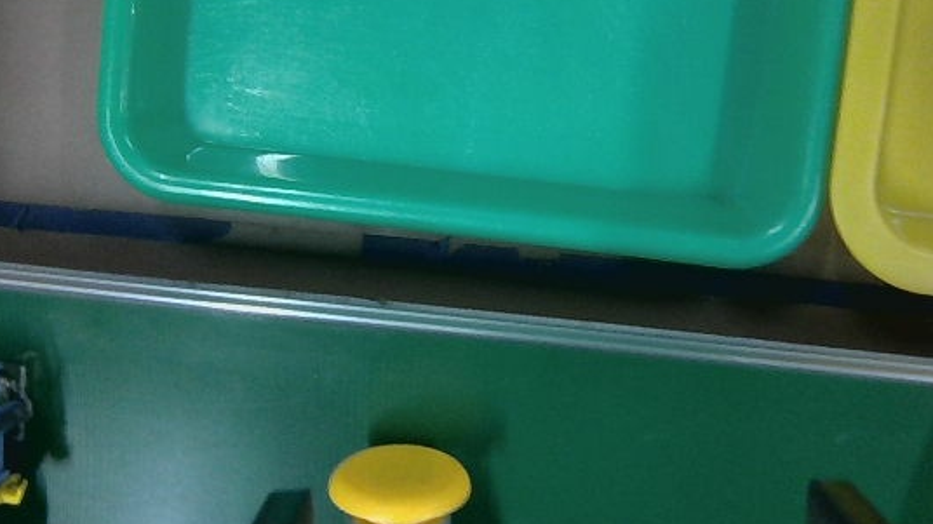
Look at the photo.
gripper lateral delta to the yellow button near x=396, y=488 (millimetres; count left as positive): +40
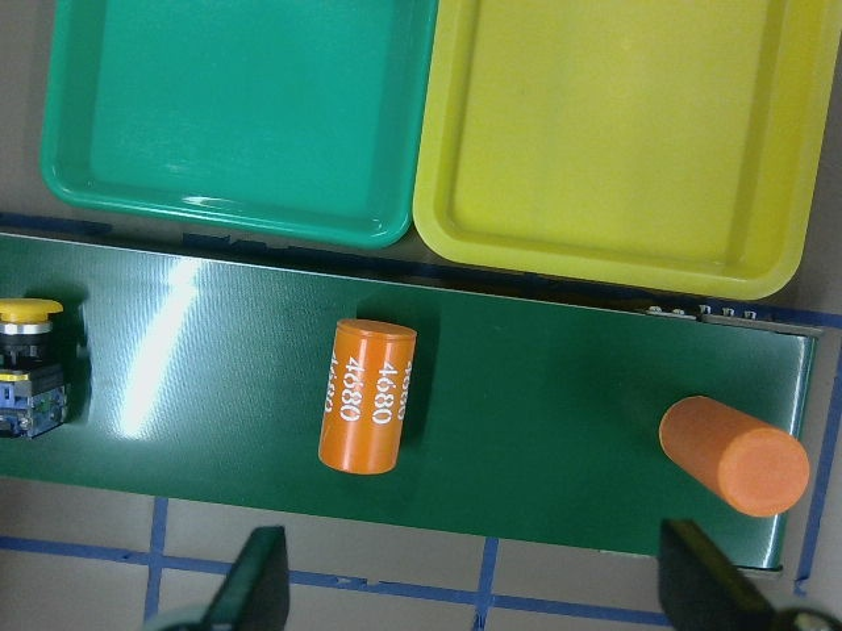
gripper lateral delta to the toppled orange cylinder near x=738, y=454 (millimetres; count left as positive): -147
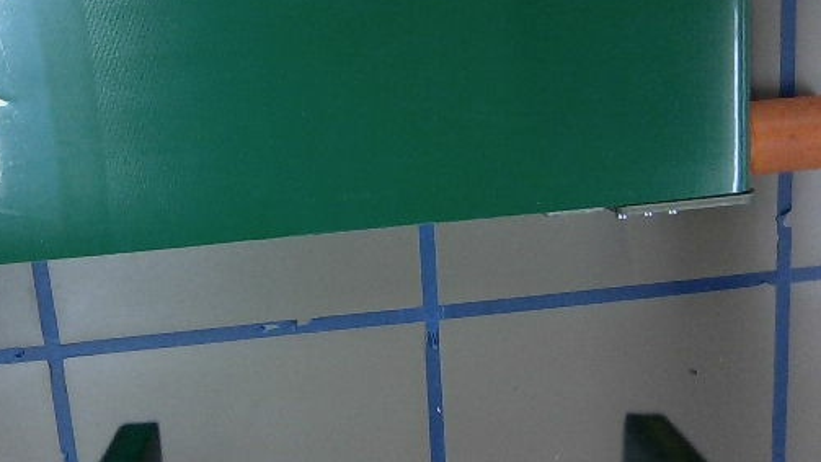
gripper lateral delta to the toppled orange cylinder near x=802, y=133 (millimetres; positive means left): -270
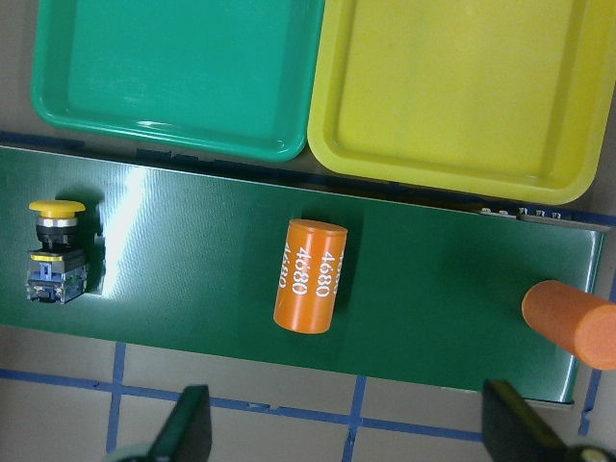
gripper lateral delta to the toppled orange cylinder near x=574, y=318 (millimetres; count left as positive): -172
